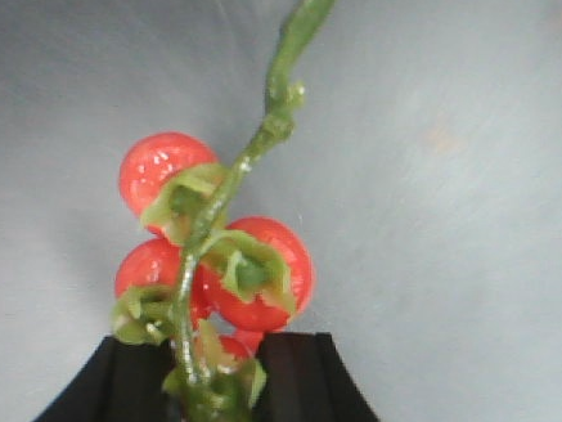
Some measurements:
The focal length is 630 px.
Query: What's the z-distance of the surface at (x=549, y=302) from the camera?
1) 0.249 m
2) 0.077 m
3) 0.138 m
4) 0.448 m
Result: 1)
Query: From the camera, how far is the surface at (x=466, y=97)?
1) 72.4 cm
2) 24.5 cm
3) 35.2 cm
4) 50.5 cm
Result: 2)
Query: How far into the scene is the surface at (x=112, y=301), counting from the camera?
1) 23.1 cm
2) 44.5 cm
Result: 1)
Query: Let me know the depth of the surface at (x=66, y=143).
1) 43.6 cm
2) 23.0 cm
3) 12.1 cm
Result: 2)
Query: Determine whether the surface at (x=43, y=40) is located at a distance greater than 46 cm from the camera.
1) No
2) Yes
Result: 1)
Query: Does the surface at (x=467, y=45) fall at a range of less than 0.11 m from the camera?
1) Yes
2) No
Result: 2)
